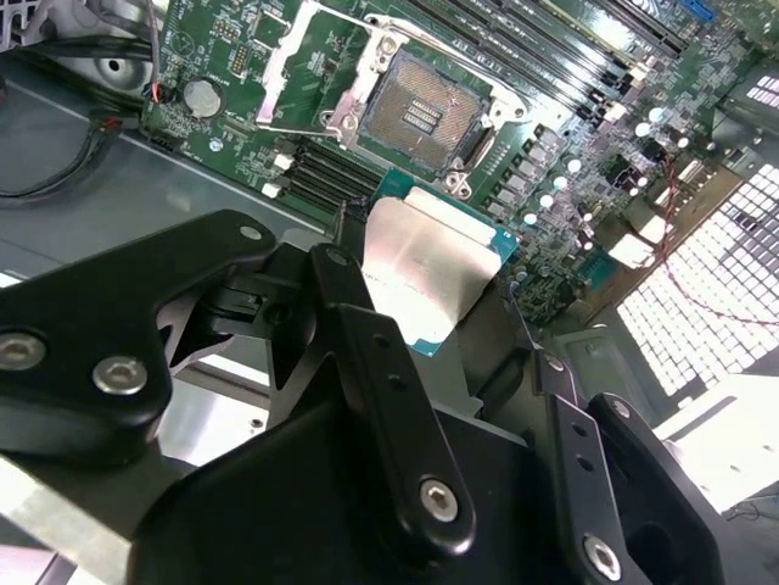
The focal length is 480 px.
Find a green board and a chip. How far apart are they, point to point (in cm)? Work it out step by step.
Green board: pixel (233, 50), depth ≈ 25.8 cm
Chip: pixel (429, 272), depth ≈ 15.0 cm
Offset across the image ≈ 15.6 cm
Depth offset = 25.8 − 15.0 = 10.8 cm
Straight-line distance = √(offset across the image² + depth offset²) = √(15.6² + 10.8²) = 19.0 cm
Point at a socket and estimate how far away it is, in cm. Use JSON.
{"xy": [420, 112], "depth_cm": 27.2}
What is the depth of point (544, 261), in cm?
33.1
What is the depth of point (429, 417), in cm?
7.7
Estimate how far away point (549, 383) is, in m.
0.113
